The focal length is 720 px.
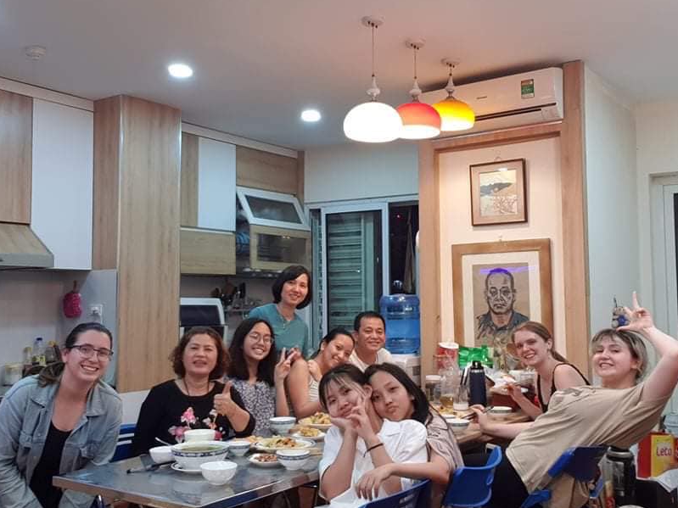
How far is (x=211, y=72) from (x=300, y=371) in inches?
75.6

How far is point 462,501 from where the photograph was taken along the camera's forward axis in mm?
2310

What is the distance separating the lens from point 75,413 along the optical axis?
8.31 feet

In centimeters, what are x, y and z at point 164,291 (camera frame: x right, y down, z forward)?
(-118, 25, 484)

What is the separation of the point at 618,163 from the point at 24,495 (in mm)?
4103

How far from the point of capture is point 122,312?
4536 mm

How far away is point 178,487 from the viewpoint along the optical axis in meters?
2.20

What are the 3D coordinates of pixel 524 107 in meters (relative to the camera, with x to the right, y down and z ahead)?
(1.10, -0.87, 4.32)

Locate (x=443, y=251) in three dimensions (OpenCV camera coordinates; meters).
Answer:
(0.68, -0.02, 4.76)

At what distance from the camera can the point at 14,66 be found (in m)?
4.04

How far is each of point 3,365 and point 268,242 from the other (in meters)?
2.21

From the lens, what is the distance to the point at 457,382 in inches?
164

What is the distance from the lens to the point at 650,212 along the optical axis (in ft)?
17.4

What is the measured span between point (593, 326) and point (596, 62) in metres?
1.55

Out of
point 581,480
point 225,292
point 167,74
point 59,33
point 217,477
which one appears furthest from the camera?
point 225,292

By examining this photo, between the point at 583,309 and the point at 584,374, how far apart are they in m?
0.37

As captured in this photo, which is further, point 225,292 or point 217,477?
point 225,292

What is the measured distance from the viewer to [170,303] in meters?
4.88

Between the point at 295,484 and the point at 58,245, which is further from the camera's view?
the point at 58,245

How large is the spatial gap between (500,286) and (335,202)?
2158 millimetres

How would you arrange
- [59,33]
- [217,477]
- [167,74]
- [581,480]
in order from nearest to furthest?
1. [217,477]
2. [581,480]
3. [59,33]
4. [167,74]

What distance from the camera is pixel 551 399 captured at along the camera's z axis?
9.69 feet

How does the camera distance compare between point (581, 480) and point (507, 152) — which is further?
point (507, 152)
